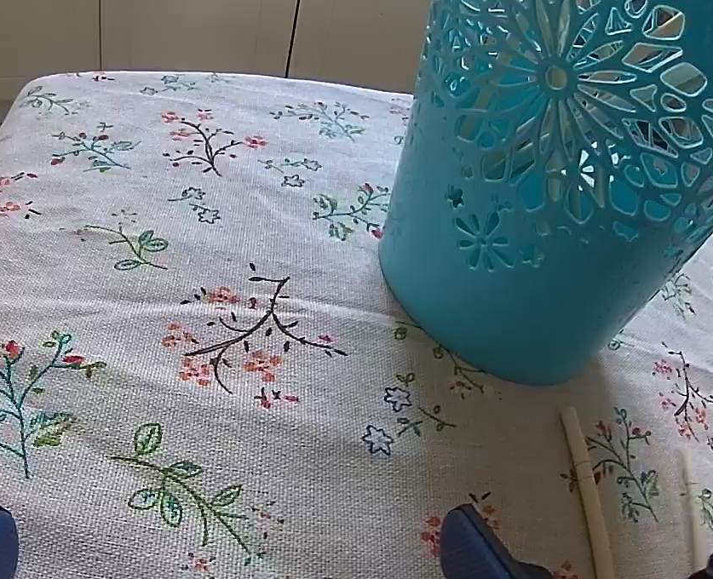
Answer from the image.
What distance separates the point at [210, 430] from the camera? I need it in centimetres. 13.0 cm
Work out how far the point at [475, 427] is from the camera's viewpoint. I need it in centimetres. 15.9 cm
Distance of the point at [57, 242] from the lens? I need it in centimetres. 16.0 cm
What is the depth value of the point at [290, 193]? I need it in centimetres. 21.7 cm
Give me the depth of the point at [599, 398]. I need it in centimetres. 18.7 cm
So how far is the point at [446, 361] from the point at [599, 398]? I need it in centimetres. 6.8 cm
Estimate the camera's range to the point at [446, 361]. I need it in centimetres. 17.6 cm
